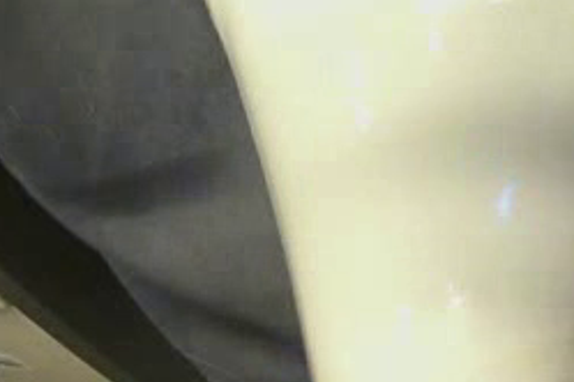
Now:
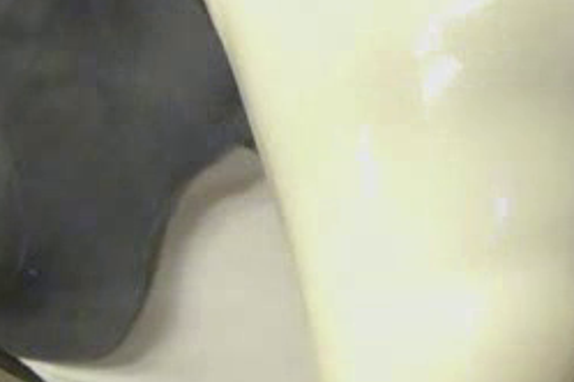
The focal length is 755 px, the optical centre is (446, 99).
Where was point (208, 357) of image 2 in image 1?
out of view
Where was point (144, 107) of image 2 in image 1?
out of view
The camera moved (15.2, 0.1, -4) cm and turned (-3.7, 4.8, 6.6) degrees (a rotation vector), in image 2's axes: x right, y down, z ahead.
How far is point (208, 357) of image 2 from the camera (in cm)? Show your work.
Same point in image 1: out of view, so can't triangulate
Depth ~ 30.7 cm
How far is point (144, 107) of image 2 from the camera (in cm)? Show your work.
Same point in image 1: out of view, so can't triangulate
Depth ~ 21.5 cm
